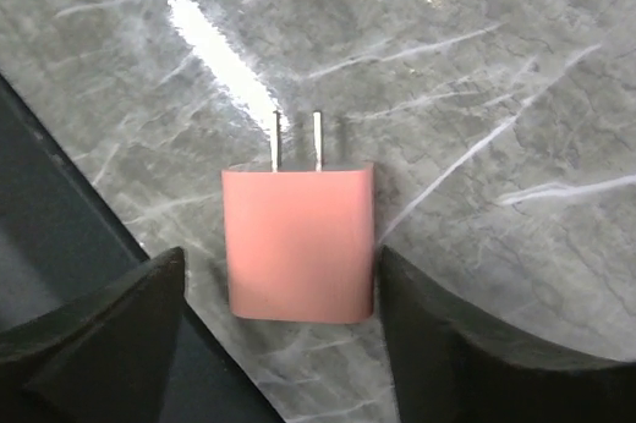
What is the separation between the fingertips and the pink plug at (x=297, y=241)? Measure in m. Approx. 0.019 metres
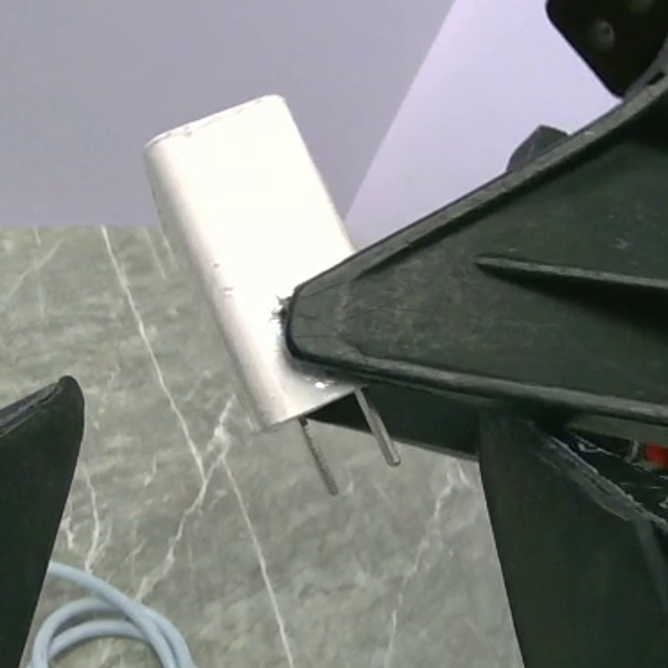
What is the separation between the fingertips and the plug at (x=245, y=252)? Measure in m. Approx. 0.043 metres
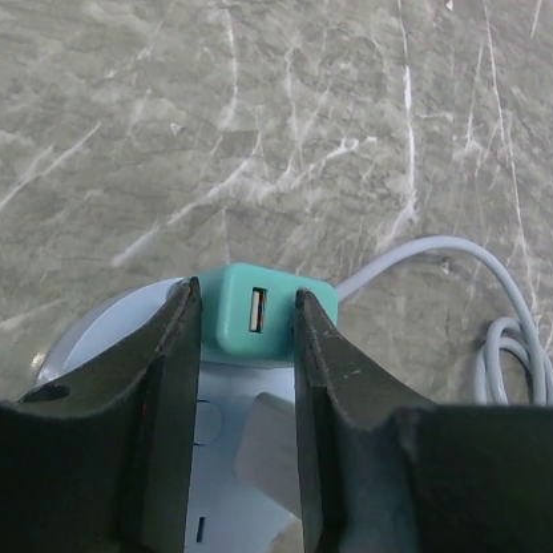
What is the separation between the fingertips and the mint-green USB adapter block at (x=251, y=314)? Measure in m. Approx. 0.004 metres
